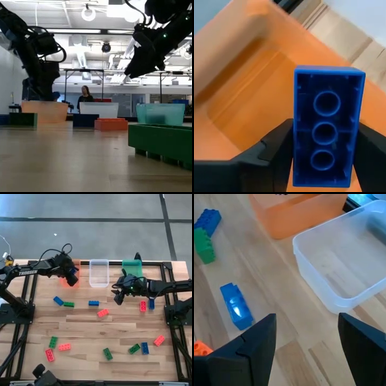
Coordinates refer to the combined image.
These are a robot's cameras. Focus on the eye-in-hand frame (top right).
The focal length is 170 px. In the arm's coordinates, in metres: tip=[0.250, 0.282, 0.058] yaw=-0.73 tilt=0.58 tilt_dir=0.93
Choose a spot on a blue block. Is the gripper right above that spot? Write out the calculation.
Blue block: at (328, 125)
Spot straight below the gripper: (323, 127)
Gap right in the picture ≈ 0.003 m
Gap up in the picture ≈ 0.000 m
Picture right, in the arm's axes = (cos(yaw), sin(yaw)) = (cos(-0.73), sin(-0.73)) = (0.745, -0.667)
Picture up, in the arm's axes = (-sin(yaw), cos(yaw)) = (0.667, 0.745)
Move = gap right × picture right + gap up × picture up = 0.003 × (0.745, -0.667) + 0.000 × (0.667, 0.745) = (0.002, -0.002) m
Goal = tip + move = (0.250, 0.282) + (0.002, -0.002) = (0.252, 0.280) m
Distance to move = √(0.002² + (-0.002)²) = 0.003 m
Lined up (within 0.02 m)? 0.003 < 0.02, so yes
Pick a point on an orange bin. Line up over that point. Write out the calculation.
Orange bin: at (220, 91)
Spot straight below the gripper: (323, 127)
Gap right in the picture ≈ -0.108 m
Gap up in the picture ≈ 0.043 m
Picture right, in the arm's axes = (cos(yaw), sin(yaw)) = (cos(-0.73), sin(-0.73)) = (0.745, -0.667)
Picture up, in the arm's axes = (-sin(yaw), cos(yaw)) = (0.667, 0.745)
Move = gap right × picture right + gap up × picture up = -0.108 × (0.745, -0.667) + 0.043 × (0.667, 0.745) = (-0.052, 0.104) m
Goal = tip + move = (0.250, 0.282) + (-0.052, 0.104) = (0.198, 0.386) m
Distance to move = √((-0.052)² + 0.104²) = 0.116 m
Lined up to begin with (within 0.02 m)? 0.116 ≥ 0.02, so no
